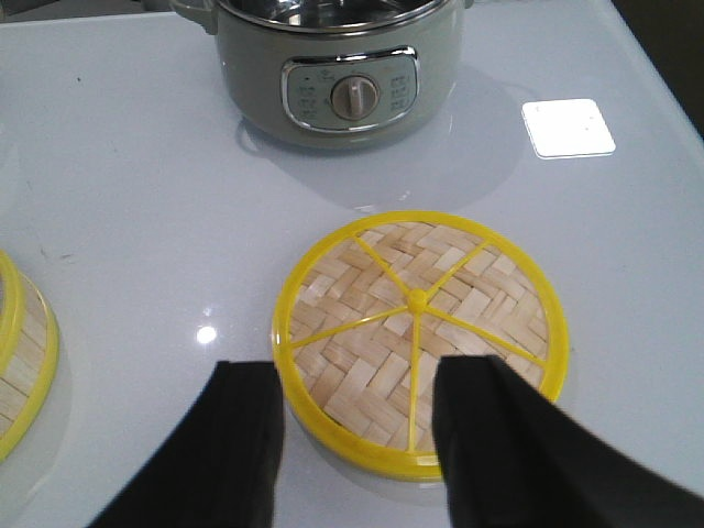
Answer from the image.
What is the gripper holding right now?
nothing
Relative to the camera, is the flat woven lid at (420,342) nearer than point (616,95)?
Yes.
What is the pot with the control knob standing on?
a pale grey tabletop
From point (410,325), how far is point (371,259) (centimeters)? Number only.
6.9
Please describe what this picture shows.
Two dark gripper fingers reach over a pale table with a round, yellow-rimmed woven lid, a greenish-grey pot with a knob at the back, a small white square, and part of another yellow-rimmed round item at the left edge.
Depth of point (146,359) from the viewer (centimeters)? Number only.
42.3
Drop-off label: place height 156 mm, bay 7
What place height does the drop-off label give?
156 mm
